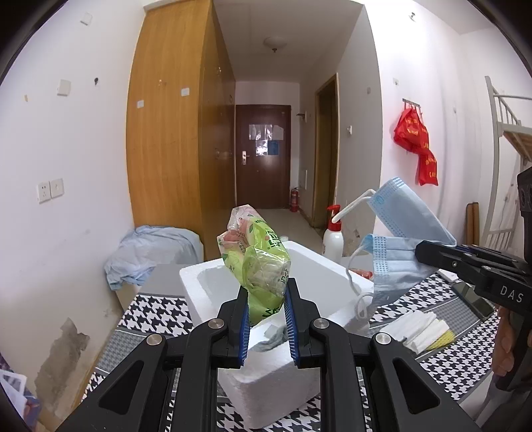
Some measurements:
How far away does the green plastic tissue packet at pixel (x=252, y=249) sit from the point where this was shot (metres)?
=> 0.110 metres
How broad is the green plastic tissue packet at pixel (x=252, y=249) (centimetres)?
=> 3.4 centimetres
